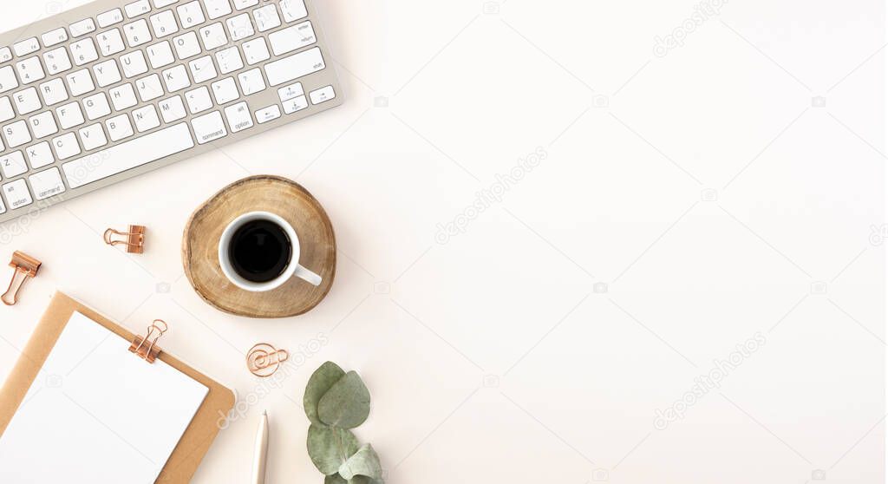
Operator: Please report the distance between the lens and the shift key at pixel (295, 67). Reply in plain English.
Robot: The shift key at pixel (295, 67) is at a depth of 59.3 cm.
Operator: Hey, how wide's the white coffee mug at pixel (286, 271)? Reply in plain English.
Robot: A grasp on the white coffee mug at pixel (286, 271) requires a jaw opening of about 6.9 cm.
Operator: Measure the width of the eucalyptus sprig at pixel (336, 424) from the image. Reply in plain English.
Robot: The width across the eucalyptus sprig at pixel (336, 424) works out to 4.5 cm.
Operator: What's the depth of the wooden coaster at pixel (253, 201) in this frame? Reply in plain English.
Robot: The wooden coaster at pixel (253, 201) is at a depth of 58.7 cm.
Operator: Work out how long the white keyboard key at pixel (128, 155) is. Reply in plain English.
Robot: The longest measurement of the white keyboard key at pixel (128, 155) is around 9.2 cm.
Operator: How wide is the wooden coaster at pixel (253, 201), for grasping purposes? Reply in plain English.
Robot: The wooden coaster at pixel (253, 201) measures 10.5 cm across.
